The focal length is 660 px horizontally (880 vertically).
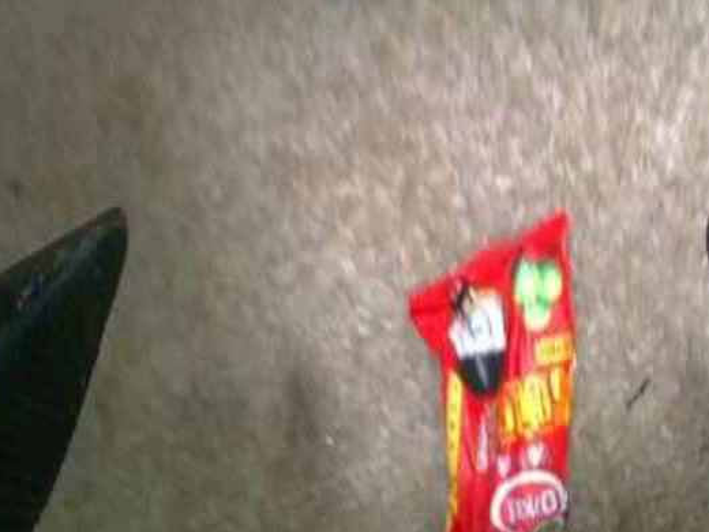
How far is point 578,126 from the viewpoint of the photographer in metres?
0.186

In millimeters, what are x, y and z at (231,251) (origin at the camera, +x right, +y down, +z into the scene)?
(-35, -3, 187)

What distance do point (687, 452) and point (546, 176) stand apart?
0.212 feet

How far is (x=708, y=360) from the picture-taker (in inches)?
6.83

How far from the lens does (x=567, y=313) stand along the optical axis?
6.71 inches

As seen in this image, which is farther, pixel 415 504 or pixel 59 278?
pixel 415 504

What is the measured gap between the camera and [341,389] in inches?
7.07

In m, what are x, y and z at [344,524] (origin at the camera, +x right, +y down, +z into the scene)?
(-0.003, 0.050, 0.175)

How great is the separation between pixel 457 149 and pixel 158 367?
95mm

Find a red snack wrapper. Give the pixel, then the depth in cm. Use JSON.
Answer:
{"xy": [507, 412], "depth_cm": 16.7}

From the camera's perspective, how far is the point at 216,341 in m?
0.183

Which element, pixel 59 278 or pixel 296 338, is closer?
pixel 59 278

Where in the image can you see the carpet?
[659,2]

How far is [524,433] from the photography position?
0.166 meters

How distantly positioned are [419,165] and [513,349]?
0.047 m

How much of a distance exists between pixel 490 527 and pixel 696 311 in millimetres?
70

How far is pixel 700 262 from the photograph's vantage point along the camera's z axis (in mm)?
177

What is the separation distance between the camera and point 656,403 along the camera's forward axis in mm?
173

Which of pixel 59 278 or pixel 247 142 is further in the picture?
pixel 247 142
